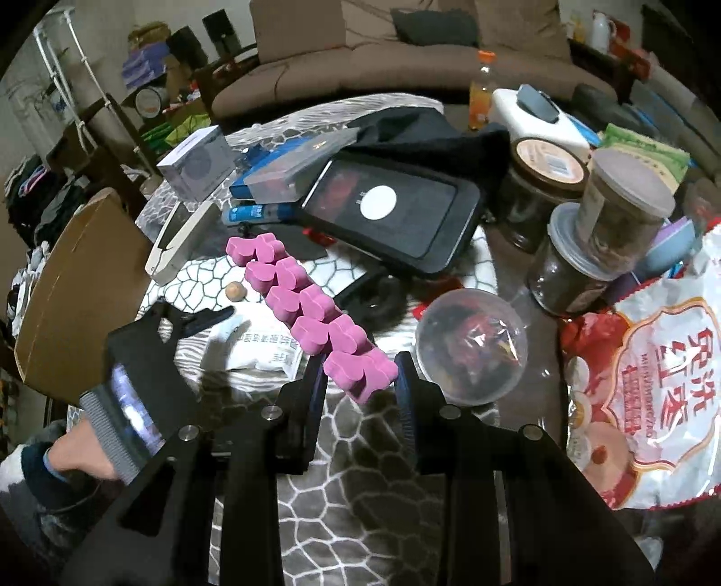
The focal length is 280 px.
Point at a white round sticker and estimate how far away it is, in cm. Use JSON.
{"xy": [379, 202], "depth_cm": 25.8}
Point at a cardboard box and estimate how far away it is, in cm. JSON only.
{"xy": [203, 159], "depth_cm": 40.9}
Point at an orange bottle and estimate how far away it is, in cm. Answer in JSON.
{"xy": [484, 84], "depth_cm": 34.3}
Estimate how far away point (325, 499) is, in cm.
18.9
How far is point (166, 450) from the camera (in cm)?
5.5
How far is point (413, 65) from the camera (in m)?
0.78
